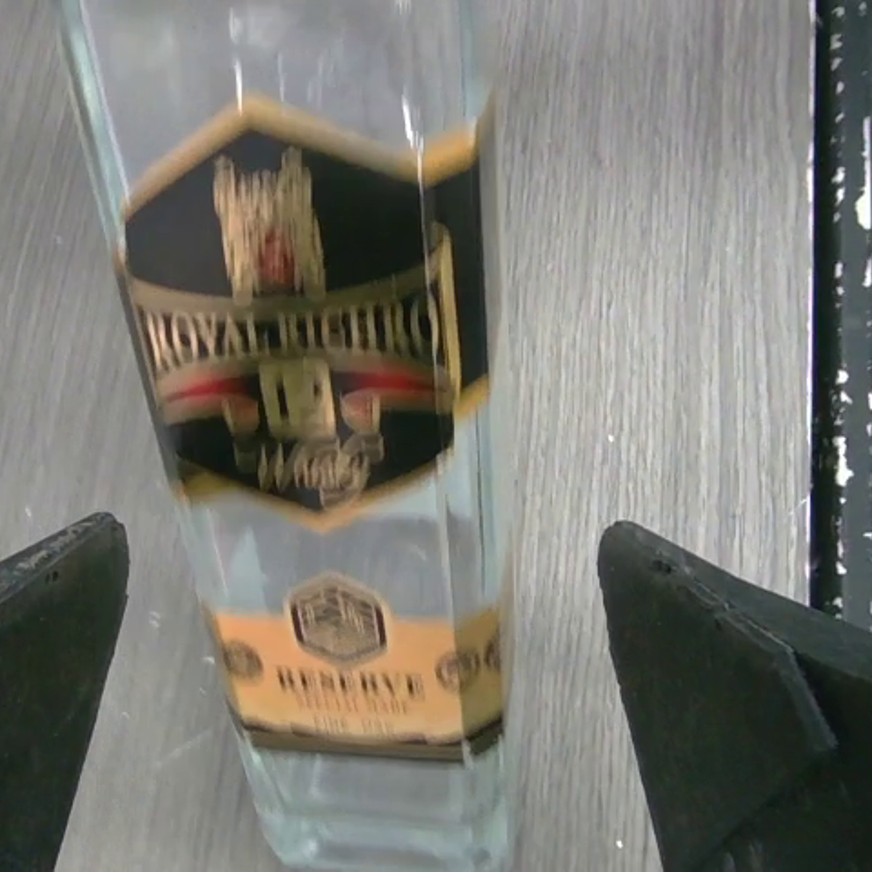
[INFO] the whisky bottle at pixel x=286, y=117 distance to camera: 11.2cm
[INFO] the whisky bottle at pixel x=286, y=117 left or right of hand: left
